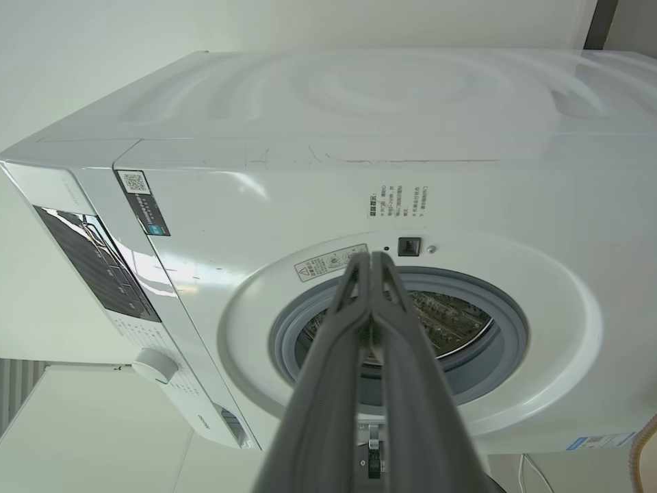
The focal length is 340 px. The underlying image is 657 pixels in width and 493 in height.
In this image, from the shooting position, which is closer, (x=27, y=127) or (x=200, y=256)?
(x=200, y=256)

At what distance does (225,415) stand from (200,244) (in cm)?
38.2

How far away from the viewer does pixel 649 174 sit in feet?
0.779

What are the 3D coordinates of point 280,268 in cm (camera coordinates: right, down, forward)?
(-4.9, 2.2, 36.0)

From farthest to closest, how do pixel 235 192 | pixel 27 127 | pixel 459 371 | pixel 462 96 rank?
pixel 27 127 → pixel 459 371 → pixel 462 96 → pixel 235 192

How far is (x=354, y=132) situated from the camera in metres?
0.304

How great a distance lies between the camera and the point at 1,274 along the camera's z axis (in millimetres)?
1157

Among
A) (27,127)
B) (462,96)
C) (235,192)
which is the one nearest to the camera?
(235,192)

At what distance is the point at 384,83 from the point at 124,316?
0.438 meters

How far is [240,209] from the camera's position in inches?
11.59

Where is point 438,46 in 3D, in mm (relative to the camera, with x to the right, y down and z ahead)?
(236, -432, 699)

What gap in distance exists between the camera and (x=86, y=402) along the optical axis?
4.444ft

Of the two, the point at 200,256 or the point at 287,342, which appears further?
the point at 287,342

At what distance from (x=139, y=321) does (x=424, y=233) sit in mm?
350

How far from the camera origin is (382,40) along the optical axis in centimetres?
70.1

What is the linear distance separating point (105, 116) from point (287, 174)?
0.744 feet

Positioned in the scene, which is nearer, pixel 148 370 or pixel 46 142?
pixel 46 142

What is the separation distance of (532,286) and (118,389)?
61.23 inches

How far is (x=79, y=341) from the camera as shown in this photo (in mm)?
1368

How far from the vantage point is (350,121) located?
328 mm

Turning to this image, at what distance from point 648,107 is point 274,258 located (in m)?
0.447

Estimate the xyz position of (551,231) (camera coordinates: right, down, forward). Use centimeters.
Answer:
(19.8, -1.3, 27.9)

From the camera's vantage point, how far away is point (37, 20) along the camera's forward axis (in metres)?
0.713
